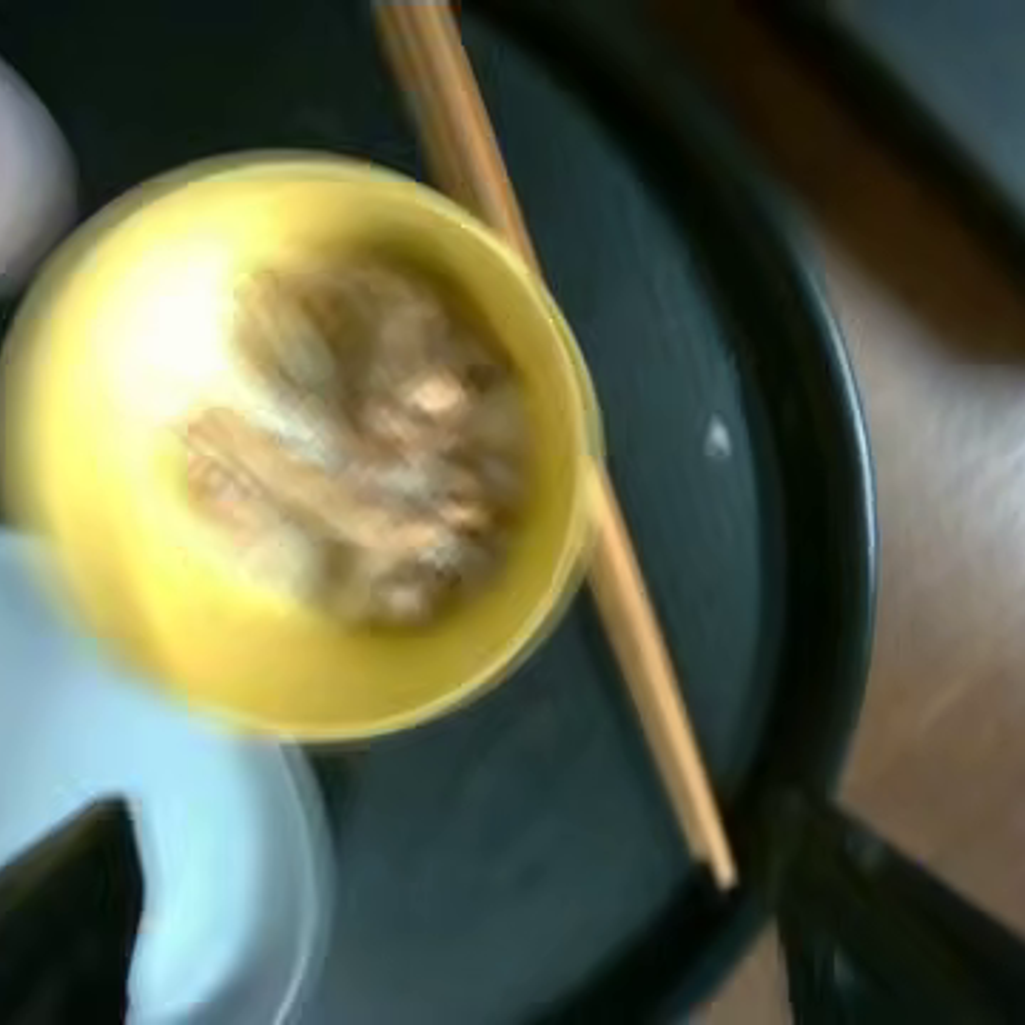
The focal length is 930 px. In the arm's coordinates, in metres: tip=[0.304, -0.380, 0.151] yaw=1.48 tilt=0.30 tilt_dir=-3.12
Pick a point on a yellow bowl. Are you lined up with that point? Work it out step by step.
Yellow bowl: pixel (123, 428)
Going straight down, the gripper lands at: (478, 571)
Offset right in the picture ≈ -0.084 m
Offset up in the picture ≈ 0.032 m
Picture right, in the arm's axes = (cos(yaw), sin(yaw)) = (cos(1.48), sin(1.48)) = (0.091, 0.996)
Picture up, in the arm's axes = (-sin(yaw), cos(yaw)) = (-0.996, 0.091)
Move = offset right × picture right + offset up × picture up = -0.084 × (0.091, 0.996) + 0.032 × (-0.996, 0.091) = (-0.040, -0.081) m
Target = tip + move = (0.304, -0.380) + (-0.040, -0.081) = (0.264, -0.461) m
Distance to move = √((-0.040)² + (-0.081)²) = 0.090 m
Lined up (within 0.02 m)? 0.090 ≥ 0.02, so no
